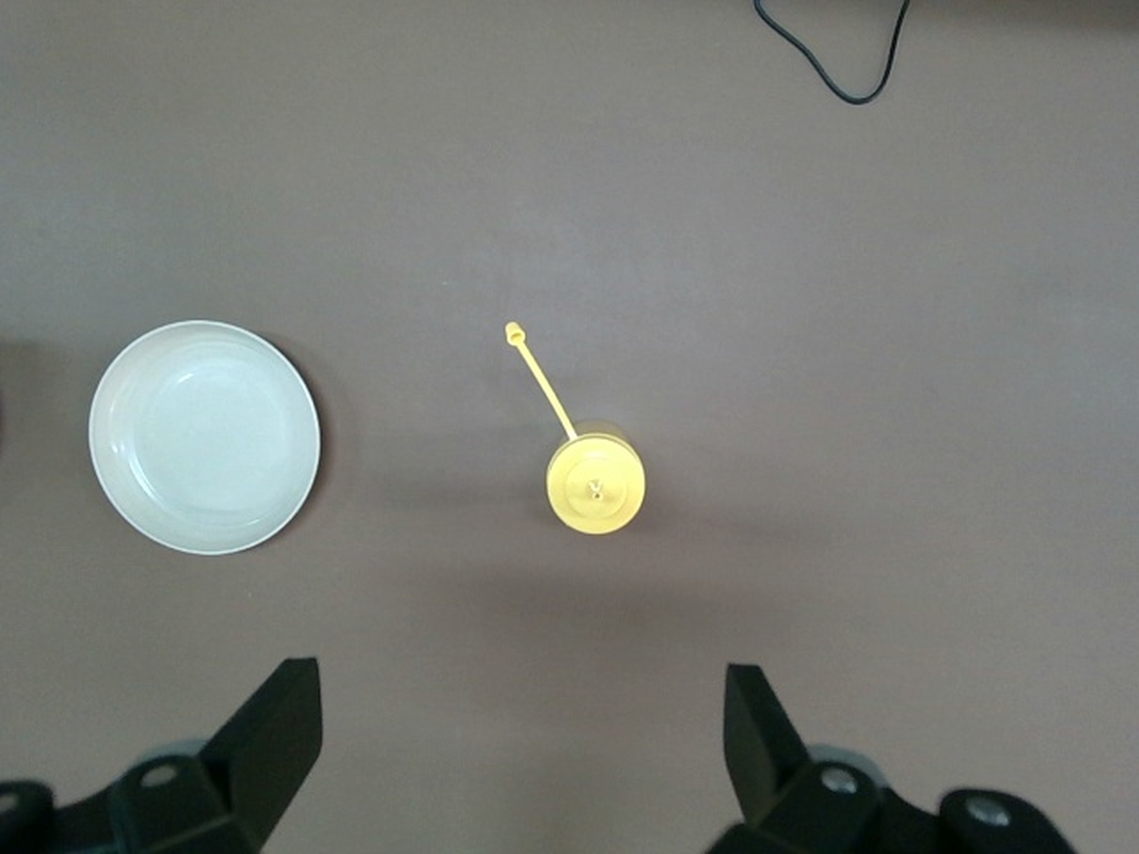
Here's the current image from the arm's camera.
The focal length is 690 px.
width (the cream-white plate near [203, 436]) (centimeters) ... 19.6
